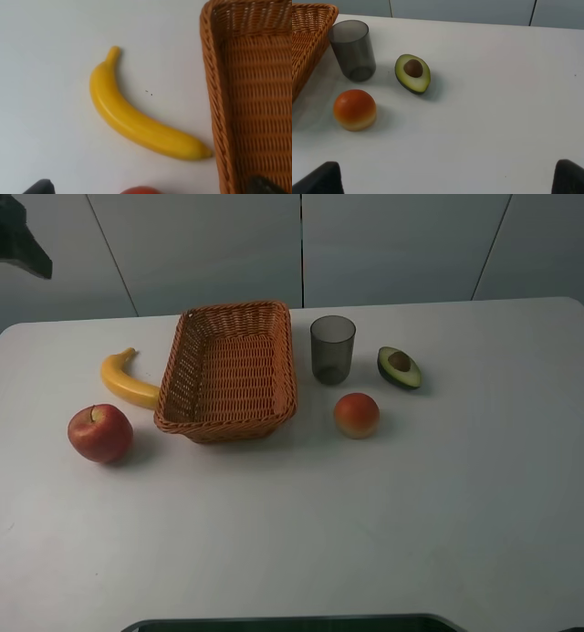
Still short of the banana at pixel (142, 120) after the jaws advance 4 inches straight ahead?
Yes.
Can you confirm the jaws are lined up with the banana at pixel (142, 120) to within 2 inches?
No.
